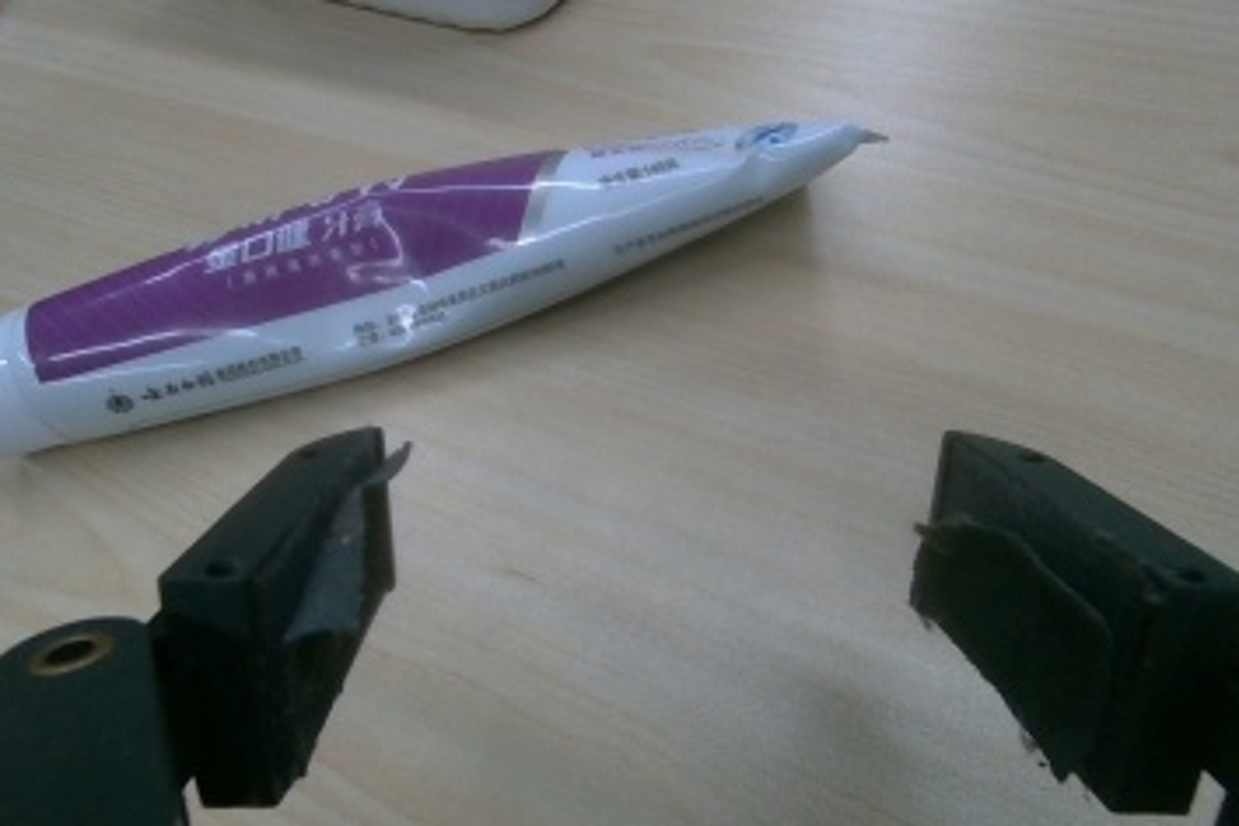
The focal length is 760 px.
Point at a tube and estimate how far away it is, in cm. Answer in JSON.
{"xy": [355, 271], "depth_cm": 15.5}
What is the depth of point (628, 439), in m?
0.16
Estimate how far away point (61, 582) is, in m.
0.15
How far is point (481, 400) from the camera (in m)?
0.16
